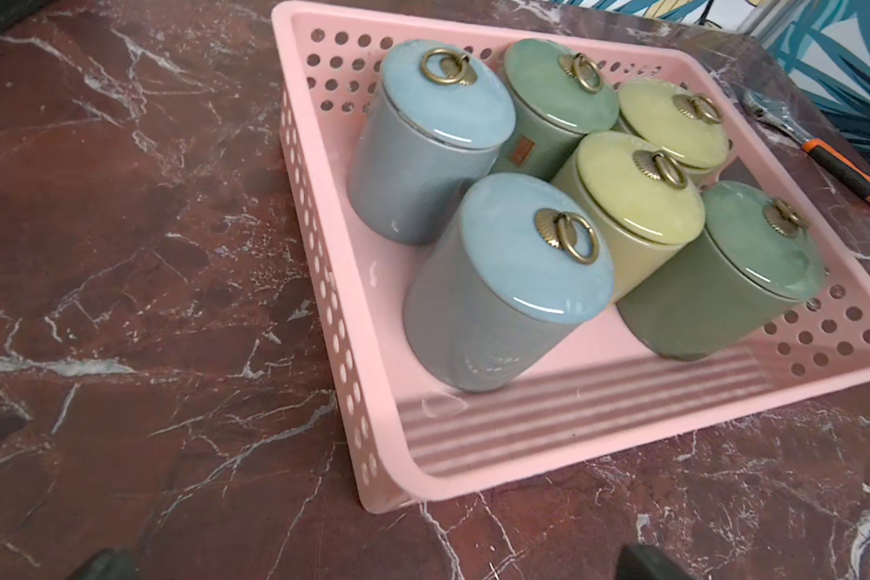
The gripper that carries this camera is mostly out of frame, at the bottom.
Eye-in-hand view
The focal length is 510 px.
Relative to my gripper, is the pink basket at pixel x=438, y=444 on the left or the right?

right

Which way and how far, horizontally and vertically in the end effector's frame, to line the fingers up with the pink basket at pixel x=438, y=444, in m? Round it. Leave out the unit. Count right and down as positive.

(0.03, 0.10)

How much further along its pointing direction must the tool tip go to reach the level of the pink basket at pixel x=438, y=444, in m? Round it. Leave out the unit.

0.14

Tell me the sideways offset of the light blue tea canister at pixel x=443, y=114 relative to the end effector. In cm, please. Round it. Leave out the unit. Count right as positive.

4

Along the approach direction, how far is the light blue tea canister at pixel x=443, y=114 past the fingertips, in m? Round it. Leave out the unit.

0.21

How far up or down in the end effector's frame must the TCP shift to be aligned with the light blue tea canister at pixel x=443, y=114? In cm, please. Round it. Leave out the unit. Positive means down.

-4

